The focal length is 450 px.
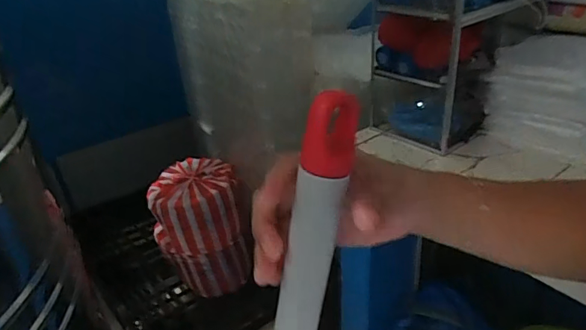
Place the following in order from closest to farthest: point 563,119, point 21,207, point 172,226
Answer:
point 21,207 → point 563,119 → point 172,226

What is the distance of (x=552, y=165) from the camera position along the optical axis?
100.2 centimetres

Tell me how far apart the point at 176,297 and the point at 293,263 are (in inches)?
62.56

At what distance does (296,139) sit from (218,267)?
55.8 cm

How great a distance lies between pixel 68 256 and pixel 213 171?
83.7 centimetres

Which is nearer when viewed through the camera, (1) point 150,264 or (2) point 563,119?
(2) point 563,119

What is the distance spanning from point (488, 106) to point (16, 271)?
101.4 cm

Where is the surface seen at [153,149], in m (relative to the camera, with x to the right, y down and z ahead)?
(-0.646, -0.071, 2.070)

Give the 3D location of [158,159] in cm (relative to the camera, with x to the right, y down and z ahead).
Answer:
(-62.5, -2.4, 208.4)

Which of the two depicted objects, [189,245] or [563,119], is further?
[189,245]

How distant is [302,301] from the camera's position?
0.291 metres

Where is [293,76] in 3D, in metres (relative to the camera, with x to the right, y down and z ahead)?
(0.003, -0.264, 1.340)

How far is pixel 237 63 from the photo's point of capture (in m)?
1.350

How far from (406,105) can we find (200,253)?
88.5 cm

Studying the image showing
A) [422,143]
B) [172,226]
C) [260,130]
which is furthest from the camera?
[172,226]

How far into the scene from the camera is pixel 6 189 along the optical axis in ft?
2.156

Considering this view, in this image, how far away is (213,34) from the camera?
1.393 m

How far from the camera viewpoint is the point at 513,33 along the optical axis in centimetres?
124.5

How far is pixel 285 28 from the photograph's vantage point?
4.105 feet

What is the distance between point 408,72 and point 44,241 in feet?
2.706

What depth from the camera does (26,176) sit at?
27.88 inches

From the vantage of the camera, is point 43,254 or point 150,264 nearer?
point 43,254

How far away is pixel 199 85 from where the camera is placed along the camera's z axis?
5.335ft
